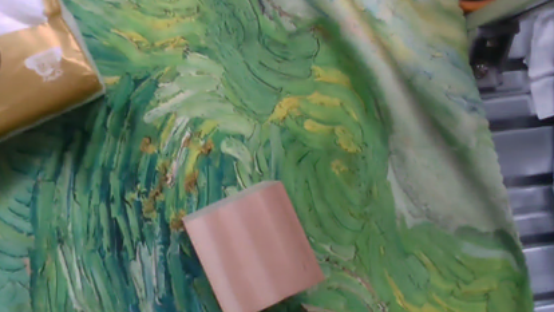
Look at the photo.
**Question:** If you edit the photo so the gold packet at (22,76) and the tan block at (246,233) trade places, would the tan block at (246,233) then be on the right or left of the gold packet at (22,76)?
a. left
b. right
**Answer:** a. left

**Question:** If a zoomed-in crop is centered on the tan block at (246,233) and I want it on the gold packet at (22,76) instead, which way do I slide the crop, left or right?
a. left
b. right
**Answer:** a. left

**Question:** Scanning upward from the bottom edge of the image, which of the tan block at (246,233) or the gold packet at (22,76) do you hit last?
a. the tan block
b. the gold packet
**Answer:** b. the gold packet

